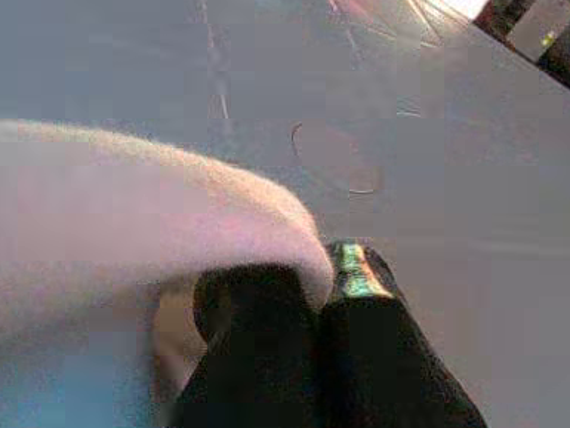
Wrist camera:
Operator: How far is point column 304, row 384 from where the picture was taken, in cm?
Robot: About 6.4 centimeters from the camera.
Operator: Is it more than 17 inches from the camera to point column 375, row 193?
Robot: no
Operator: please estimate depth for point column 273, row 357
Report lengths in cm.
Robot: 6.6 centimeters, roughly.
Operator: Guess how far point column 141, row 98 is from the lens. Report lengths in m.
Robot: Point column 141, row 98 sits about 0.222 meters away.
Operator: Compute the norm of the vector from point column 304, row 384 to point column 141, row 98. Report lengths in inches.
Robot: I get 7.0 inches.
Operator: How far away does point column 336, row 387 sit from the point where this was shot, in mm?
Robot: About 67 millimeters from the camera.
